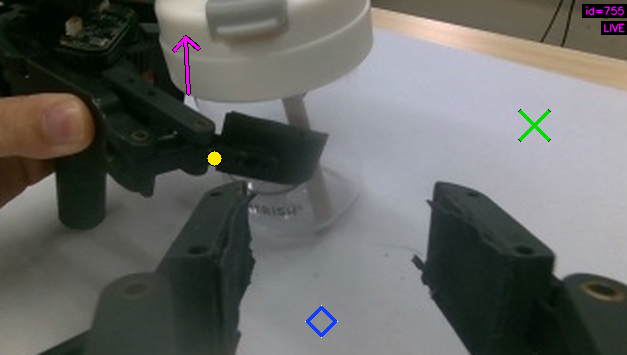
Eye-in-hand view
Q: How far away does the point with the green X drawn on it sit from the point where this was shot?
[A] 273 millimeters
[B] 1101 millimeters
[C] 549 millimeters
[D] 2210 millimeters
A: [A]
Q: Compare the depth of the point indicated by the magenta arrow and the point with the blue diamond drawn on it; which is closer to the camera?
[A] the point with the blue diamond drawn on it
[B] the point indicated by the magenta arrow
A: [B]
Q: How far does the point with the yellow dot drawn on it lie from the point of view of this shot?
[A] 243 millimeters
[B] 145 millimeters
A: [B]
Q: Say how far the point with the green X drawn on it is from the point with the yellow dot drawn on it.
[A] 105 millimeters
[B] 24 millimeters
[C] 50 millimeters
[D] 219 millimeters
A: [D]
